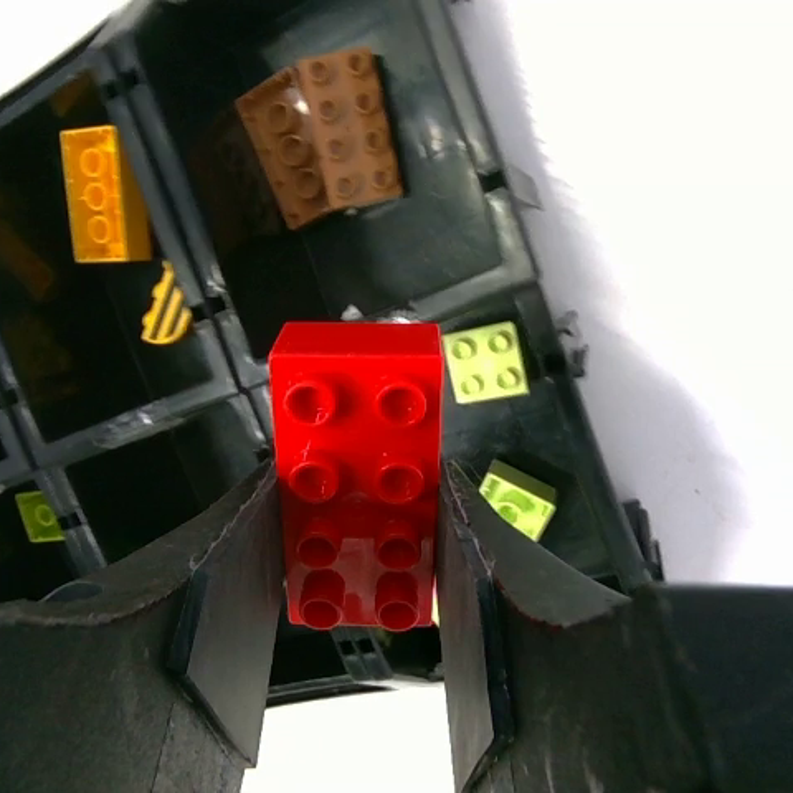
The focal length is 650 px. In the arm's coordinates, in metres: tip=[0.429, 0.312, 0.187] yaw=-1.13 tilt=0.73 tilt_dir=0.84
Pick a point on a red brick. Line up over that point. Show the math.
Red brick: pixel (356, 471)
Where the gripper would land: (360, 473)
Error right in the image ≈ 0.005 m
Error up in the image ≈ 0.006 m
Image right, in the arm's axes = (cos(yaw), sin(yaw)) = (cos(-1.13), sin(-1.13)) = (0.427, -0.904)
Image up, in the arm's axes = (-sin(yaw), cos(yaw)) = (0.904, 0.427)
Move = error right · image right + error up · image up = 0.005 · (0.427, -0.904) + 0.006 · (0.904, 0.427) = (0.008, -0.002) m
New position = tip + move = (0.429, 0.312) + (0.008, -0.002) = (0.437, 0.310) m
Length of the move = √(0.008² + (-0.002)²) = 0.008 m
Lined up before the move (within 0.02 m)? 0.008 < 0.02, so yes
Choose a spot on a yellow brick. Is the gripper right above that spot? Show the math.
Yellow brick: pixel (104, 194)
Where the gripper would land: (360, 473)
Error right in the image ≈ -0.187 m
Error up in the image ≈ 0.078 m
Image right, in the arm's axes = (cos(yaw), sin(yaw)) = (cos(-1.13), sin(-1.13)) = (0.427, -0.904)
Image up, in the arm's axes = (-sin(yaw), cos(yaw)) = (0.904, 0.427)
Move = error right · image right + error up · image up = -0.187 · (0.427, -0.904) + 0.078 · (0.904, 0.427) = (-0.009, 0.202) m
New position = tip + move = (0.429, 0.312) + (-0.009, 0.202) = (0.420, 0.514) m
Length of the move = √((-0.009)² + 0.202²) = 0.202 m
Lined up (within 0.02 m)? 0.202 ≥ 0.02, so no
